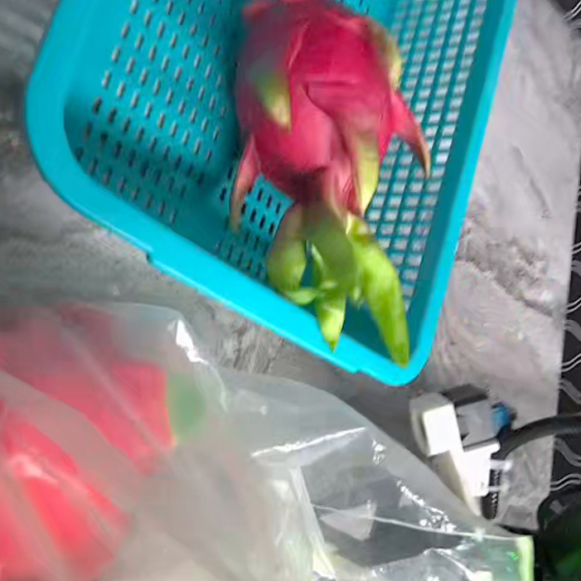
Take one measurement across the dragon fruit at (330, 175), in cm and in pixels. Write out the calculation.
Real span ≈ 17.6 cm
Endpoints: (324, 336), (338, 3)
Span in pixels = sqrt((338 - 324)^2 + (336 - 3)^2) = 333 px
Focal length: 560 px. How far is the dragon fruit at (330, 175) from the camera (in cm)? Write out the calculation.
Distance from the camera = focal length * real span / span in pixels = 560 * 17.6 / 333 = 29.6 cm
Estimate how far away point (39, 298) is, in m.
0.299
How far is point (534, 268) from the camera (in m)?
0.697
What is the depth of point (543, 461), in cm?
74.8
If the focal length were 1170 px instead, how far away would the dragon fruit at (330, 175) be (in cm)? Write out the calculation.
Distance from the camera = focal length * real span / span in pixels = 1170 * 17.6 / 333 = 61.8 cm
